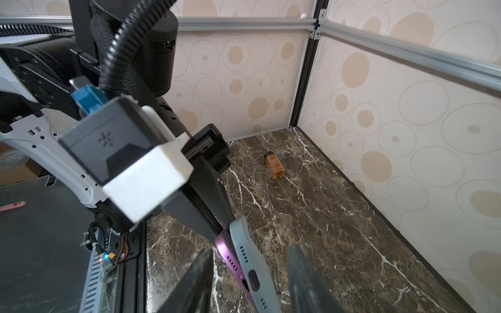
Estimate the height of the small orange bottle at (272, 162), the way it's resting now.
In this pose, the height of the small orange bottle at (272, 162) is 44 mm.

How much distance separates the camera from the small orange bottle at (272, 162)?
The distance from the camera to the small orange bottle at (272, 162) is 671 mm.

